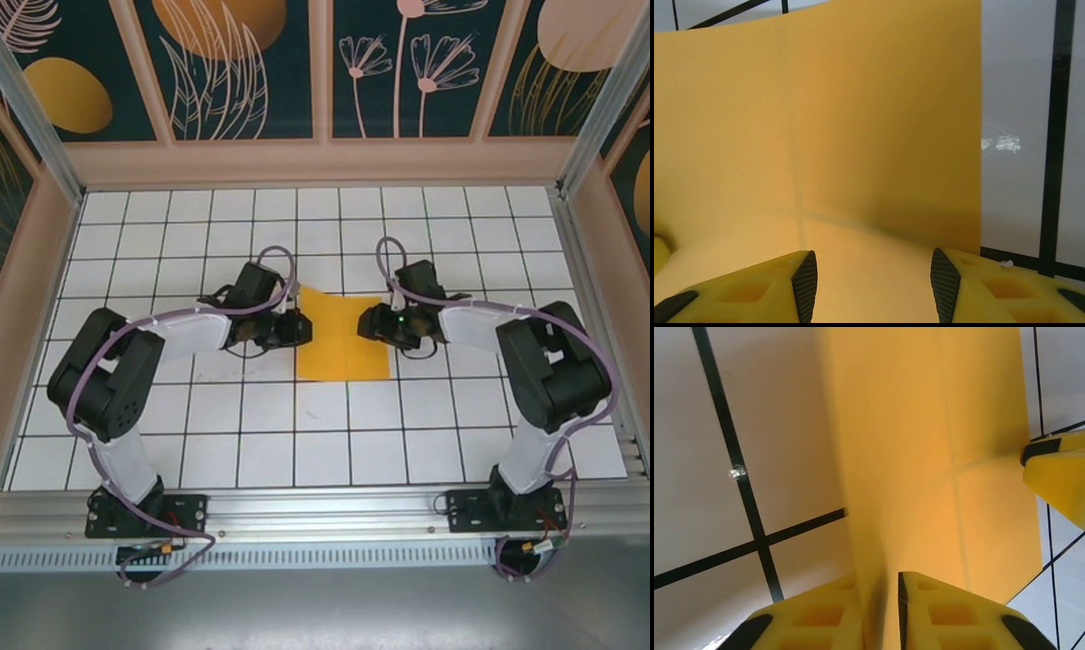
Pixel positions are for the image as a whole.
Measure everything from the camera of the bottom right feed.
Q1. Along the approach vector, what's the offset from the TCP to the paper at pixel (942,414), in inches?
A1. approximately 3.0 in

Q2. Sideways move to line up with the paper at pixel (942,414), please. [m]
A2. right: 0.028 m

